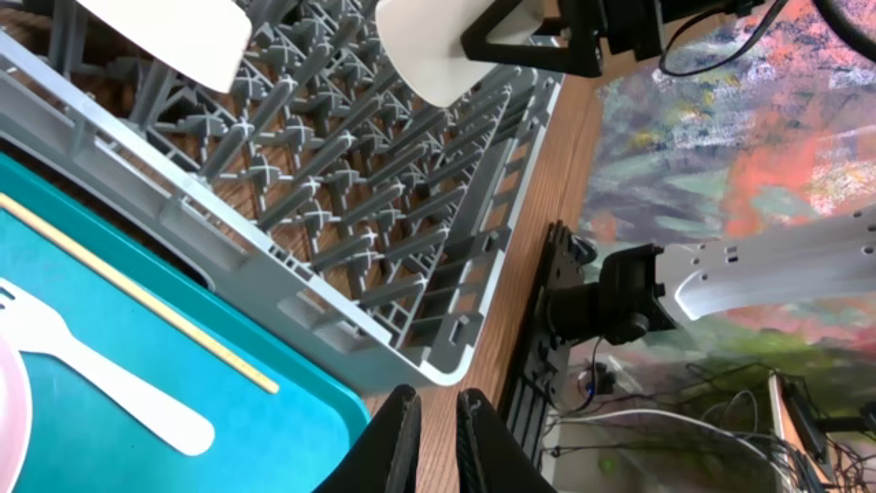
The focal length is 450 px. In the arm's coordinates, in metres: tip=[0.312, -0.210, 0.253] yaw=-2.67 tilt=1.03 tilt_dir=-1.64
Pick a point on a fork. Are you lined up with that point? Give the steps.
Fork: pixel (34, 330)
Going straight down, the gripper lands at: (173, 410)
Error right in the picture ≈ -0.075 m
Error up in the picture ≈ 0.040 m
Picture right, in the arm's axes = (cos(yaw), sin(yaw)) = (cos(-2.67), sin(-2.67)) = (-0.891, -0.454)
Picture up, in the arm's axes = (-sin(yaw), cos(yaw)) = (0.454, -0.891)
Move = error right × picture right + error up × picture up = -0.075 × (-0.891, -0.454) + 0.040 × (0.454, -0.891) = (0.085, -0.002) m
Target = tip + move = (0.312, -0.210) + (0.085, -0.002) = (0.397, -0.212) m
Length of the move = √(0.085² + (-0.002)²) = 0.085 m
Lined up (within 0.02 m)? 0.085 ≥ 0.02, so no
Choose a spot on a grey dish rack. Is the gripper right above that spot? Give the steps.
Grey dish rack: pixel (330, 192)
Going straight down, the gripper lands at: (173, 410)
Error right in the picture ≈ 0.091 m
Error up in the picture ≈ 0.187 m
Picture right, in the arm's axes = (cos(yaw), sin(yaw)) = (cos(-2.67), sin(-2.67)) = (-0.891, -0.454)
Picture up, in the arm's axes = (-sin(yaw), cos(yaw)) = (0.454, -0.891)
Move = error right × picture right + error up × picture up = 0.091 × (-0.891, -0.454) + 0.187 × (0.454, -0.891) = (0.004, -0.208) m
Target = tip + move = (0.312, -0.210) + (0.004, -0.208) = (0.316, -0.418) m
Length of the move = √(0.004² + (-0.208)²) = 0.208 m
Lined up (within 0.02 m)? 0.208 ≥ 0.02, so no
